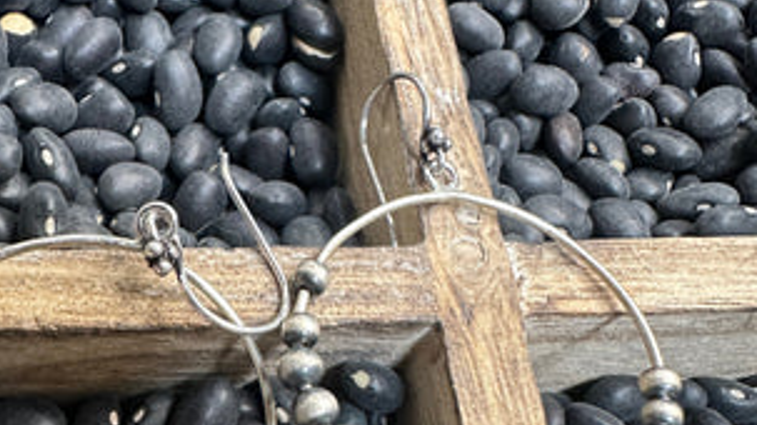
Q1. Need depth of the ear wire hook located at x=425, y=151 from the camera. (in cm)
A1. 17.5 centimeters.

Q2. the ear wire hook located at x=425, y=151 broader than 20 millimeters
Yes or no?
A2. No.

